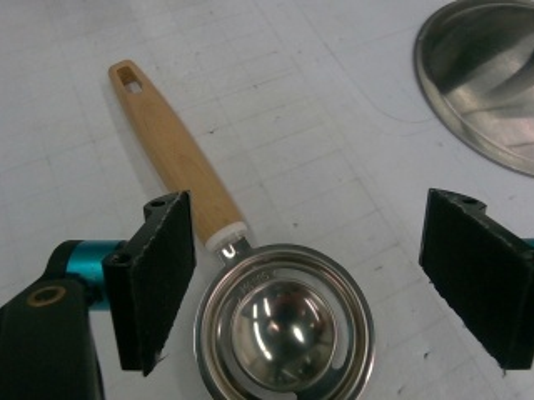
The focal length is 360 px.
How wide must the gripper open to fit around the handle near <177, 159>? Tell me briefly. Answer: The real width of the handle near <177, 159> is roughly 0.9 in.
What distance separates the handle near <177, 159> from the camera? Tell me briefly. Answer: The camera sees the handle near <177, 159> at a depth of 6.6 in.
